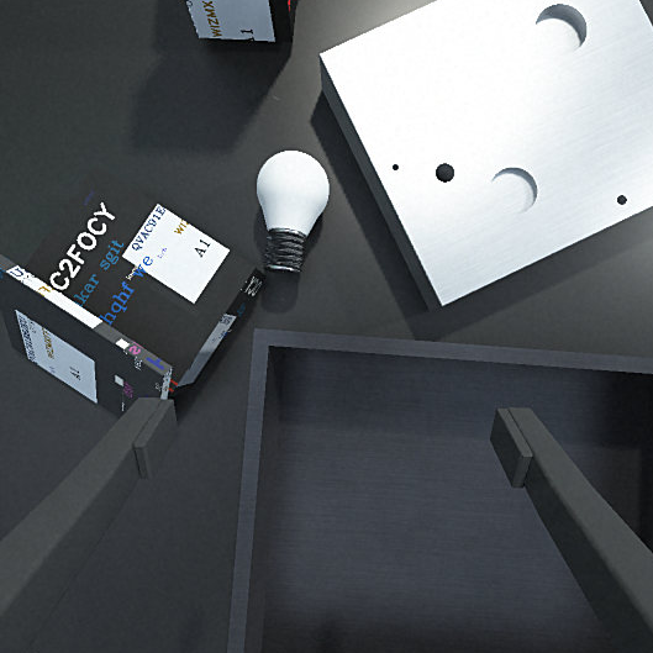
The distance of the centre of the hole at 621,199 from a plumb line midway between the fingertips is 20.9 centimetres.
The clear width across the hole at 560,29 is 3.4 centimetres.
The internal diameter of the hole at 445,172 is 1.3 centimetres.
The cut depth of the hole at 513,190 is 0.4 centimetres.
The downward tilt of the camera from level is 87°.
